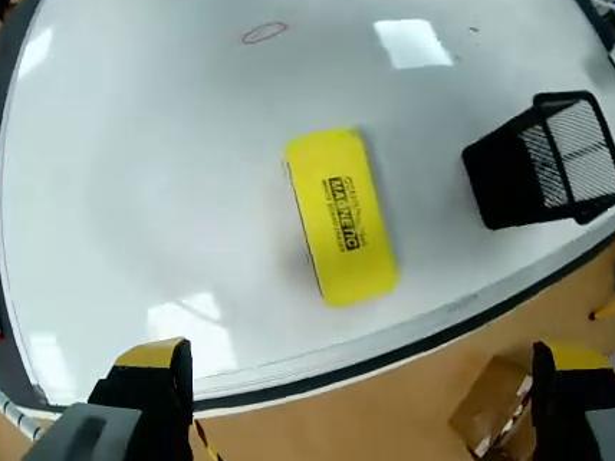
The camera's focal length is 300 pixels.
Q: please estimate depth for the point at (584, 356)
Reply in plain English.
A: I'd estimate 2.2 in.
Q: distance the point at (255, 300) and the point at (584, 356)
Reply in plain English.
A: Somewhere around 7.4 in.
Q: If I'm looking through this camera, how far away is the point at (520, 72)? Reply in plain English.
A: The camera is 8.9 in from the point at (520, 72).
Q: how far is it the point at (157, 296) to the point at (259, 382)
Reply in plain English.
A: Somewhere around 3.8 in.
